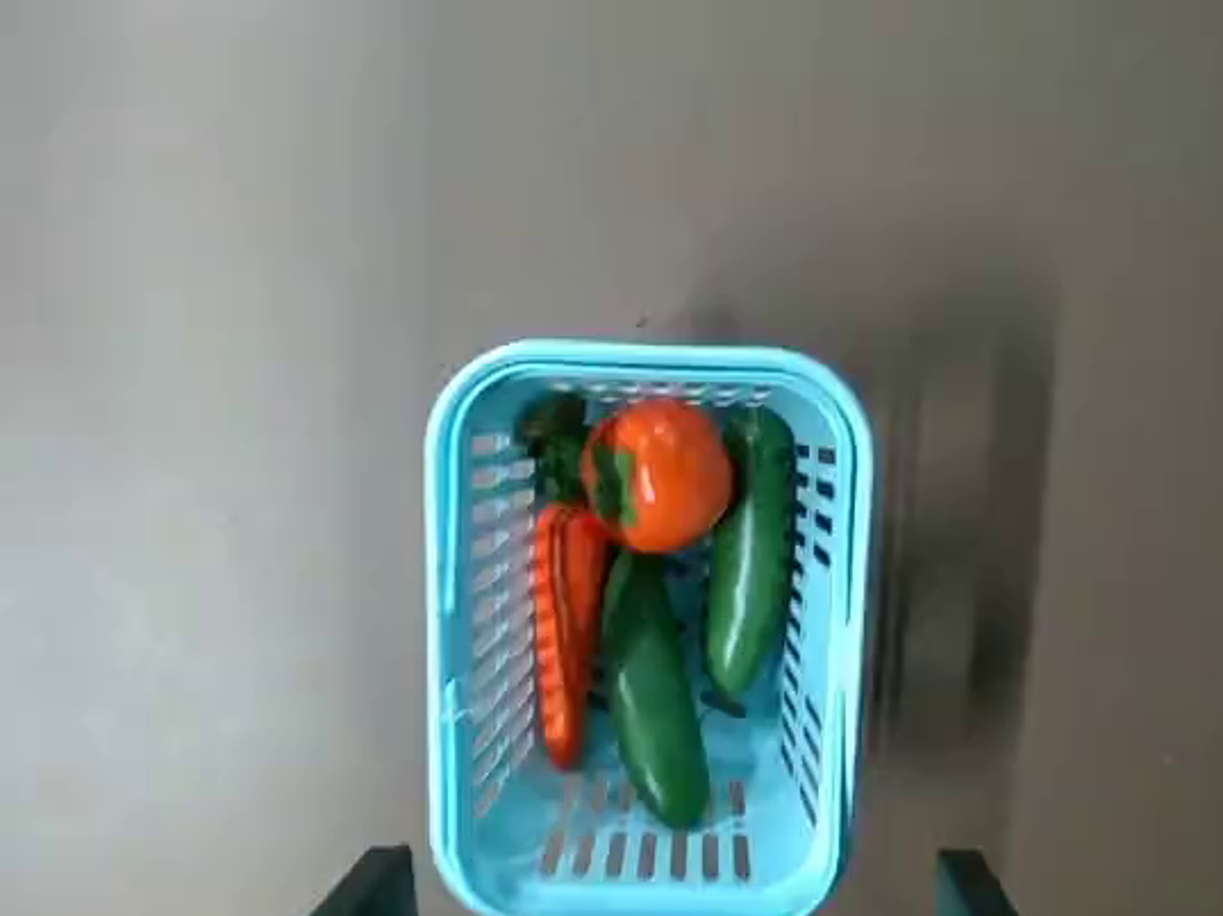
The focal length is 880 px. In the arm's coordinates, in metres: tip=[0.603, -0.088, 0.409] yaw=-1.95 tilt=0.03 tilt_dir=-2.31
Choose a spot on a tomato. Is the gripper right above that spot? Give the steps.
Tomato: at (660, 473)
Going straight down, the gripper lands at: (699, 556)
Gap right in the image ≈ -0.019 m
Gap up in the image ≈ 0.055 m
Image right, in the arm's axes = (cos(yaw), sin(yaw)) = (cos(-1.95), sin(-1.95)) = (-0.370, -0.929)
Image up, in the arm's axes = (-sin(yaw), cos(yaw)) = (0.929, -0.370)
Move = gap right × image right + gap up × image up = -0.019 × (-0.370, -0.929) + 0.055 × (0.929, -0.370) = (0.058, -0.003) m
Goal = tip + move = (0.603, -0.088) + (0.058, -0.003) = (0.661, -0.091) m
Distance to move = √(0.058² + (-0.003)²) = 0.058 m
Lined up (within 0.02 m)? 0.058 ≥ 0.02, so no
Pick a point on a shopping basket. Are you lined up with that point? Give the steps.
Shopping basket: at (469, 680)
Going straight down, the gripper lands at: (699, 556)
Gap right in the image ≈ -0.111 m
Gap up in the image ≈ -0.043 m
Image right, in the arm's axes = (cos(yaw), sin(yaw)) = (cos(-1.95), sin(-1.95)) = (-0.370, -0.929)
Image up, in the arm's axes = (-sin(yaw), cos(yaw)) = (0.929, -0.370)
Move = gap right × image right + gap up × image up = -0.111 × (-0.370, -0.929) + (-0.043) × (0.929, -0.370) = (0.001, 0.119) m
Goal = tip + move = (0.603, -0.088) + (0.001, 0.119) = (0.604, 0.031) m
Distance to move = √(0.001² + 0.119²) = 0.119 m
Lined up (within 0.02 m)? 0.119 ≥ 0.02, so no
